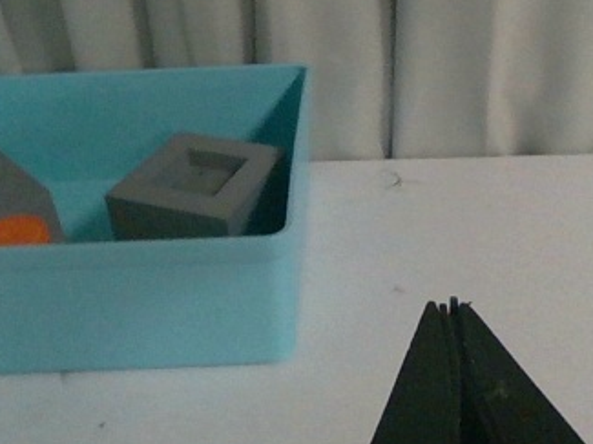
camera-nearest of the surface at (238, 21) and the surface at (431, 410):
surface at (431, 410)
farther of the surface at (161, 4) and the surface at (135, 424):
surface at (161, 4)
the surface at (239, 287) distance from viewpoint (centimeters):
41.5
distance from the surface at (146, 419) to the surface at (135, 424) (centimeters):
0.7
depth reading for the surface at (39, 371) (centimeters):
46.7
